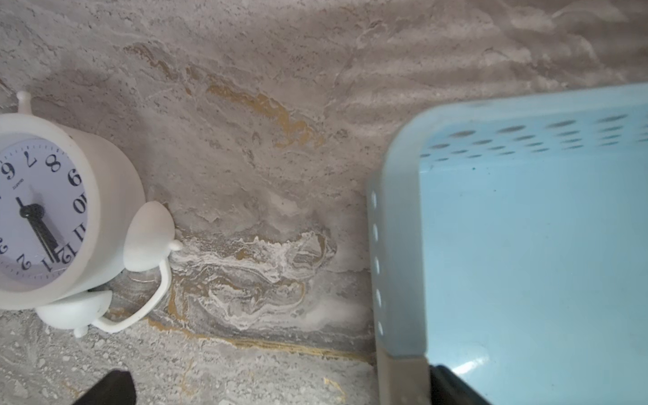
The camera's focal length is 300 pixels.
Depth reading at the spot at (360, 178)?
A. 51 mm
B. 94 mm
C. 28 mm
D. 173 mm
D
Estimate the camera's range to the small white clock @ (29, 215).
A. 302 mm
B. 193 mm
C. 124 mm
C
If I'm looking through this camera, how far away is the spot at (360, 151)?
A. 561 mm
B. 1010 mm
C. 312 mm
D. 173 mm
D
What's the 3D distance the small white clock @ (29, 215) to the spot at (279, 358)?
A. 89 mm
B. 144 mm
B
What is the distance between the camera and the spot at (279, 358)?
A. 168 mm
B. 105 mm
A
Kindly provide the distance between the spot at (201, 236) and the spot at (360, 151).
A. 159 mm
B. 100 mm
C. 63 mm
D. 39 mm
B
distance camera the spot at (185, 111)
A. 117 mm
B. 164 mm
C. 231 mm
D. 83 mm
B
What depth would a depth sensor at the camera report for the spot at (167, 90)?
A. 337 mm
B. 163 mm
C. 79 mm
B
